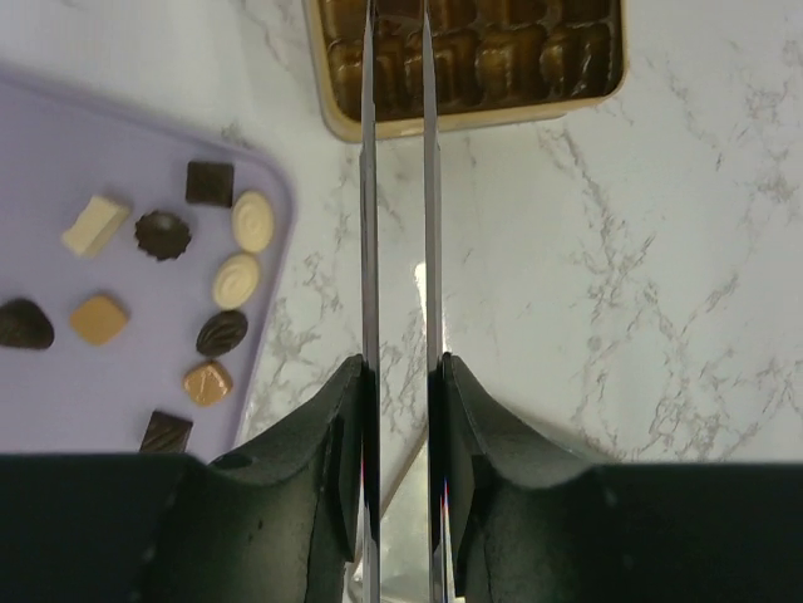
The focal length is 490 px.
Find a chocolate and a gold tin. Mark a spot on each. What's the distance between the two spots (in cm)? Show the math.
Chocolate: pixel (26, 329), depth ~ 28.9 cm
Gold tin: pixel (515, 59), depth ~ 28.8 cm
Gap across the image ~ 33.0 cm
Depth gap = 28.9 - 28.8 = 0.1 cm
Straight-line distance = sqrt(gap across the image**2 + depth gap**2) = sqrt(33.0**2 + 0.1**2) = 33.0 cm
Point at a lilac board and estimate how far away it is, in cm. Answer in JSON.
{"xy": [77, 396], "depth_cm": 31.1}
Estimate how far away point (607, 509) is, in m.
0.034
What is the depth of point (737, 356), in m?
0.425
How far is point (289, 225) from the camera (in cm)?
32.2
